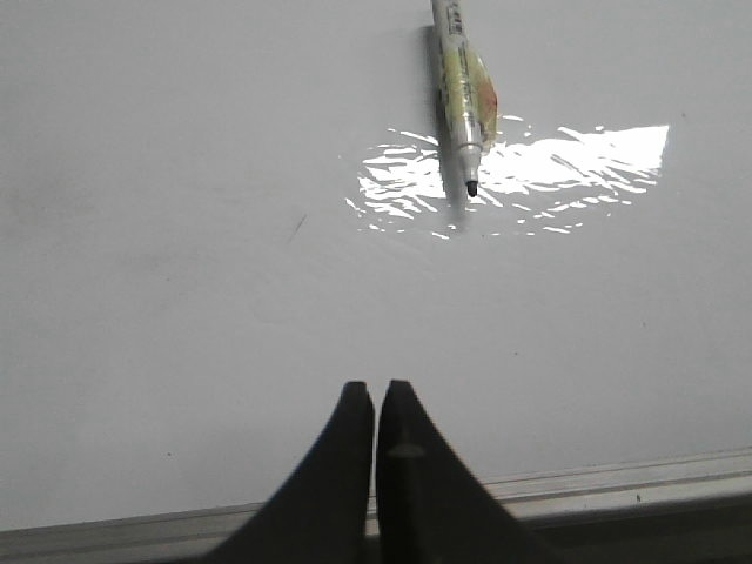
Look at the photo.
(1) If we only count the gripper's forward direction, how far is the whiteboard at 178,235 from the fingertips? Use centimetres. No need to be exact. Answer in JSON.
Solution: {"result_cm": 17}
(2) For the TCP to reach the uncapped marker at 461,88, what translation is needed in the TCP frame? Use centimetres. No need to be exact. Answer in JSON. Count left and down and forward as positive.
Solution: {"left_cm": -5, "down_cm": -5, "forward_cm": 20}
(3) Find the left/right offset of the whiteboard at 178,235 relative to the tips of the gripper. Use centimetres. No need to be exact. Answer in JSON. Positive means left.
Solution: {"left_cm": 9}
